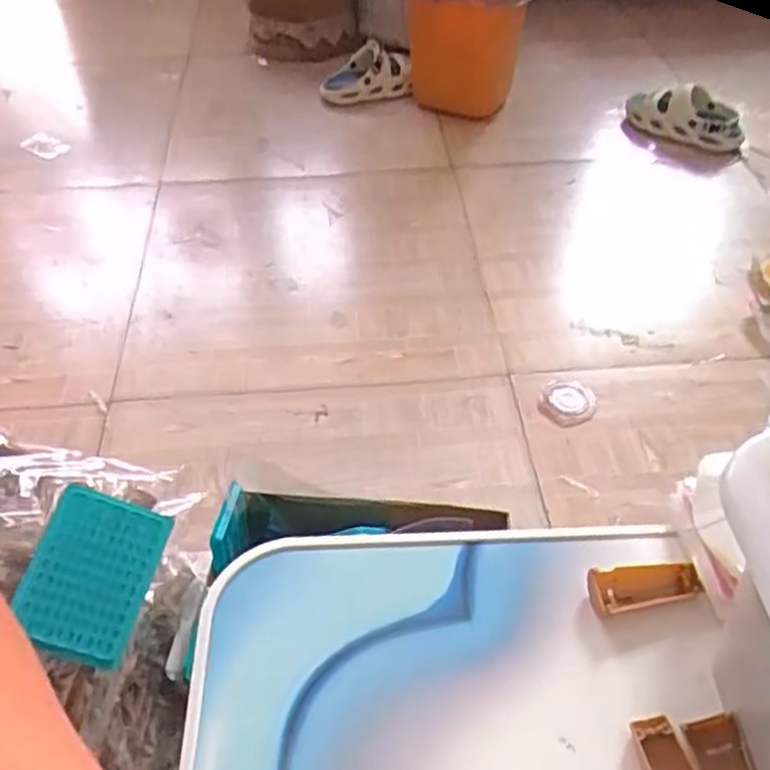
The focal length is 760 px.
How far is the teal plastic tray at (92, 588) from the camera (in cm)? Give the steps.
Opposite edges: (114, 497), (55, 654)
Real size across the line of sight: about 14.0 cm
Apparent size = sqrt((114 - 55)^2 + (654 - 497)^2) = 168 px
Depth = focal length * real size / apparent size = 760 * 14.0 / 168 = 63.3 cm
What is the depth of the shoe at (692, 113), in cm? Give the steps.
Opposite edges: (626, 100), (743, 132)
Real size across the line of sight: about 27.1 cm
Apparent size = sqrt((743 - 626)^2 + (132 - 100)^2) = 121 px
Depth = focal length * real size / apparent size = 760 * 27.1 / 121 = 170.2 cm
